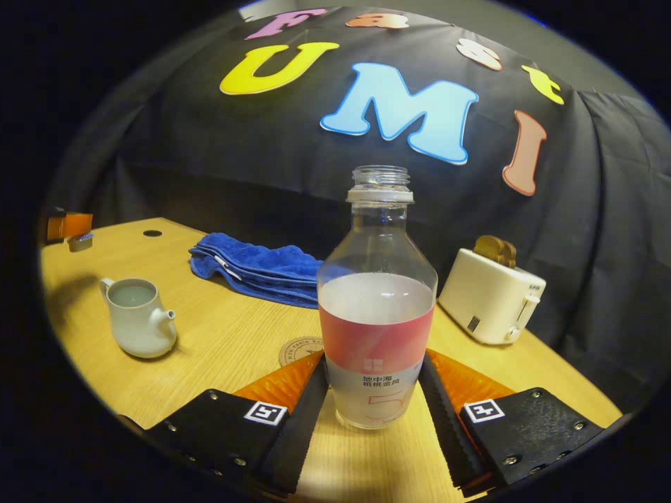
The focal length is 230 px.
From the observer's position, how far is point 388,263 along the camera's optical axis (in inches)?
3.48

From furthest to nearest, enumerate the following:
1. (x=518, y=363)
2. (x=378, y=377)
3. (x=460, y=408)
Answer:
(x=518, y=363), (x=378, y=377), (x=460, y=408)

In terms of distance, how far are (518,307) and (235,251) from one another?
1.662 feet

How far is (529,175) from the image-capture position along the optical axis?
1.286 feet

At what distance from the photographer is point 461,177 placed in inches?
16.45

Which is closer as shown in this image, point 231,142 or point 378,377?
point 378,377

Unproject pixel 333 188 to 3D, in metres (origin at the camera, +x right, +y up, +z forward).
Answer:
(-0.007, 0.149, 0.457)

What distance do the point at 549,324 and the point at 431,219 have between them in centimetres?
58.7

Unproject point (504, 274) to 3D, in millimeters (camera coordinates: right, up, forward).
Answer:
(258, -40, 271)

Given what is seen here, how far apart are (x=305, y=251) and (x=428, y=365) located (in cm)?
42.2

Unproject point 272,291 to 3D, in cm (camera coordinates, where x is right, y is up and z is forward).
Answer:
(-10.1, -7.1, 34.1)

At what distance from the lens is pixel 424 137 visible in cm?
40.4

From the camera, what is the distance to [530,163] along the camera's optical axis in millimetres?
383

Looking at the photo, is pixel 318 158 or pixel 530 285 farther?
pixel 318 158

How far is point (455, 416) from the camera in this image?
5.5 centimetres

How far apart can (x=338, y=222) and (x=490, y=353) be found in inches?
16.26

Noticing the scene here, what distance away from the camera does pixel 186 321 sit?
0.226m

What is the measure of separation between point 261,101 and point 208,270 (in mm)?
466

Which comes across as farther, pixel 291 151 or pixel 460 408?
pixel 291 151

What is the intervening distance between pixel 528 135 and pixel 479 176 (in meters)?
0.271

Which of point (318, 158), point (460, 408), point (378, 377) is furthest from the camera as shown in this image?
point (318, 158)

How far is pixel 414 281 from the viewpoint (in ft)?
0.284

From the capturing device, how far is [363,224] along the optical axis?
0.315ft
